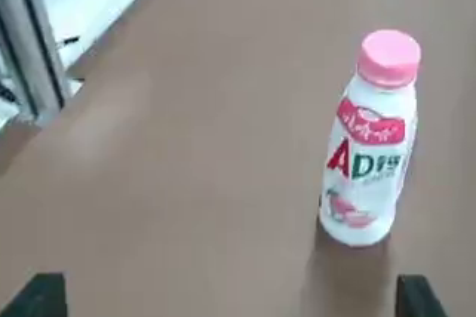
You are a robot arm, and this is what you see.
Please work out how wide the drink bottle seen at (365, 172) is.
approximately 6.1 cm
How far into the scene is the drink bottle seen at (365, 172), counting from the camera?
approximately 42.7 cm
